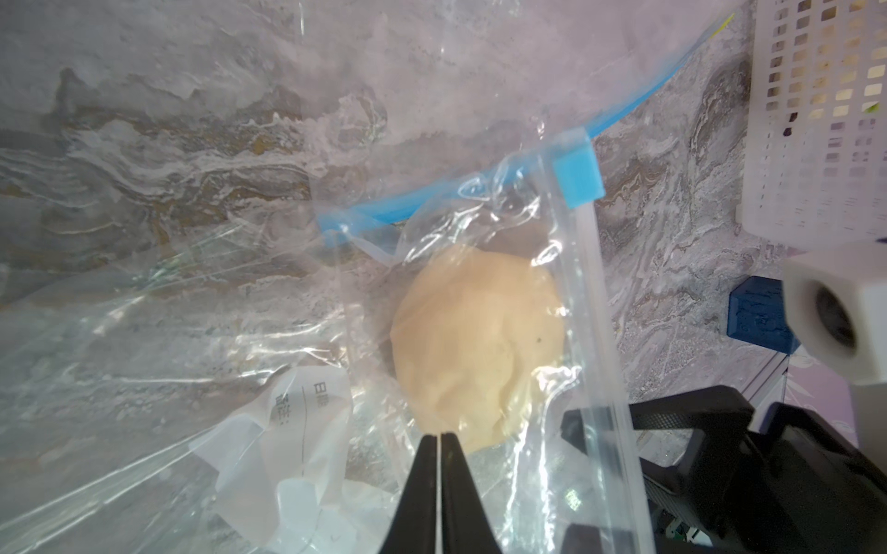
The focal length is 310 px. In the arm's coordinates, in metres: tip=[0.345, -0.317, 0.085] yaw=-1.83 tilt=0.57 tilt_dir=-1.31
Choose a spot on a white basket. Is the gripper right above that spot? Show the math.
White basket: pixel (792, 210)
Where the gripper would land: (372, 353)
Error right in the image ≈ 0.365 m
Error up in the image ≈ 0.063 m
Image right, in the arm's axes = (cos(yaw), sin(yaw)) = (cos(-1.83), sin(-1.83)) = (-0.256, -0.967)
Image up, in the arm's axes = (-sin(yaw), cos(yaw)) = (0.967, -0.256)
Move = error right × image right + error up × image up = 0.365 × (-0.256, -0.967) + 0.063 × (0.967, -0.256) = (-0.033, -0.369) m
Goal = tip + move = (0.345, -0.317) + (-0.033, -0.369) = (0.312, -0.686) m
Length of the move = √((-0.033)² + (-0.369)²) = 0.370 m
Lined up (within 0.02 m)? 0.370 ≥ 0.02, so no
